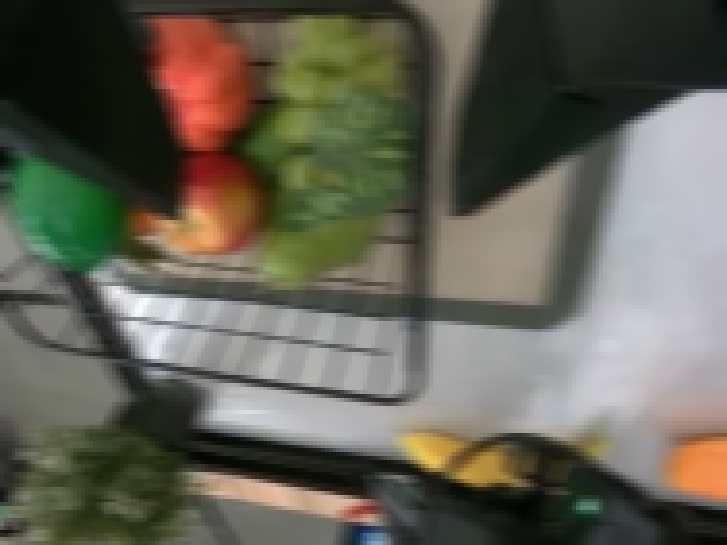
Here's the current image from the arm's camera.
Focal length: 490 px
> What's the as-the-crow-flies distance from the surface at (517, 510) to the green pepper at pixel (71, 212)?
Approximately 15.4 inches.
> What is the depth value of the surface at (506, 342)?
Approximately 16.3 inches.
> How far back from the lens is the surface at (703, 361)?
Approximately 15.0 inches.
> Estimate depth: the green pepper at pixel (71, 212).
Approximately 11.3 inches.
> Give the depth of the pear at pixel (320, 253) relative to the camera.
Approximately 11.5 inches.
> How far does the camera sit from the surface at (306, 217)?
Approximately 8.8 inches.
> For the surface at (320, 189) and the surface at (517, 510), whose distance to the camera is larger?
The surface at (517, 510).
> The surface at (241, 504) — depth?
Approximately 105.9 inches.
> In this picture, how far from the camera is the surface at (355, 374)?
Approximately 19.1 inches.
